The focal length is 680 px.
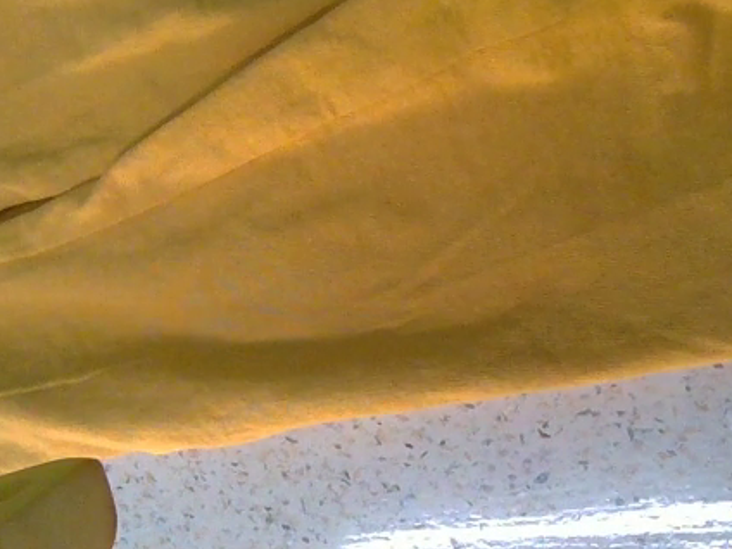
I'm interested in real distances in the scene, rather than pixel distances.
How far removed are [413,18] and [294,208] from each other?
0.068 meters

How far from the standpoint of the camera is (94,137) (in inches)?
8.77

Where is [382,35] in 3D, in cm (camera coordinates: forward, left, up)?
(15.7, -0.4, 5.6)

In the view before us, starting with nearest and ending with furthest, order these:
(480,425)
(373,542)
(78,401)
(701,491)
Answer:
(701,491)
(480,425)
(373,542)
(78,401)

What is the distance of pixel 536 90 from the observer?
0.157m

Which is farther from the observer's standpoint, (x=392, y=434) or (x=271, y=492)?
(x=271, y=492)

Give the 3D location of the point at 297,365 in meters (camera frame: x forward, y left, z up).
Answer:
(0.196, 0.019, -0.026)

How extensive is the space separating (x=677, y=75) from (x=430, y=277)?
0.079m

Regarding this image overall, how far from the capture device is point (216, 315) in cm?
21.5

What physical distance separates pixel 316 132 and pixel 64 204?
9.9 cm

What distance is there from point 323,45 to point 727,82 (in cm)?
9.4

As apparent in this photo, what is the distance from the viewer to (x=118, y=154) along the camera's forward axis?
0.220m

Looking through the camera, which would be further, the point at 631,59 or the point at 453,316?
the point at 453,316

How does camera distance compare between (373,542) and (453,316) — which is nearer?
(453,316)

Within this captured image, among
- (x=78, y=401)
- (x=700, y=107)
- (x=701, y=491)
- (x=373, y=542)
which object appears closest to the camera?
(x=700, y=107)

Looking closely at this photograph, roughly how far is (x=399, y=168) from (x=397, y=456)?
0.084 meters

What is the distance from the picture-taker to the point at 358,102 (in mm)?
175

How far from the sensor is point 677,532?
0.544ft

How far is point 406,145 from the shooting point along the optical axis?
0.580ft

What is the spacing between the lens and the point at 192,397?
0.213 m

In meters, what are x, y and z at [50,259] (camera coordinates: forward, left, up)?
(0.243, 0.108, 0.005)

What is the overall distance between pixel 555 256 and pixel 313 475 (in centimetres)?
10.4

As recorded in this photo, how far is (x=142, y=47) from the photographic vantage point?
0.207 metres
